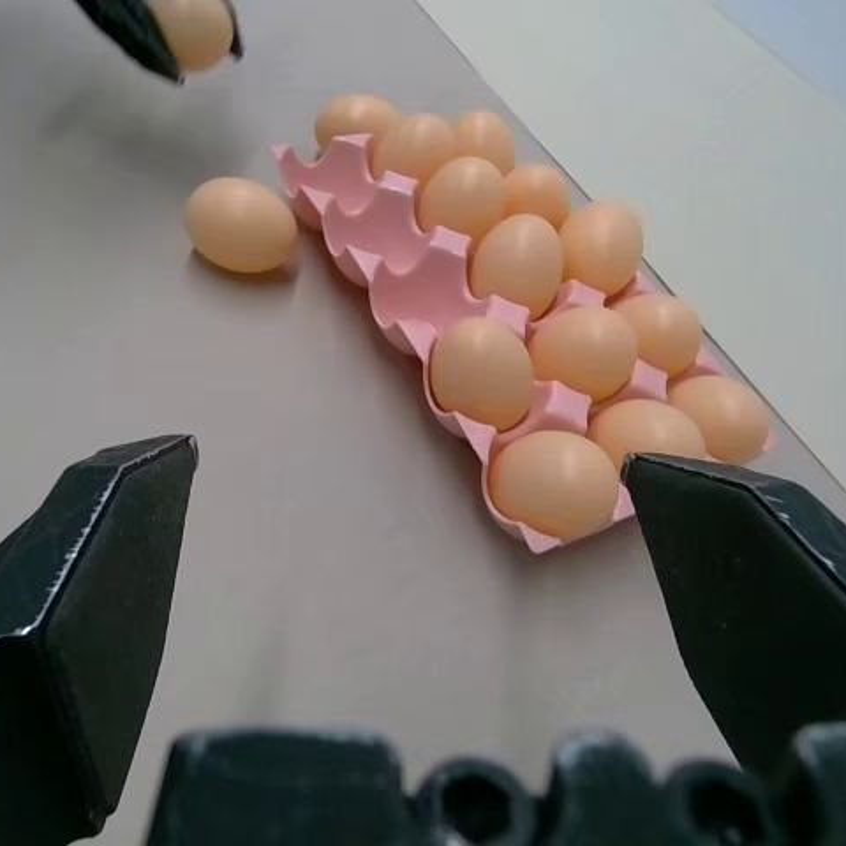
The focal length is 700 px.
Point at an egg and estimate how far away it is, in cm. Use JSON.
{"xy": [238, 221], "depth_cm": 28.7}
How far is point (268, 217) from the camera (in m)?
0.295
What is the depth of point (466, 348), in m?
0.258
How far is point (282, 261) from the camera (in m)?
0.315
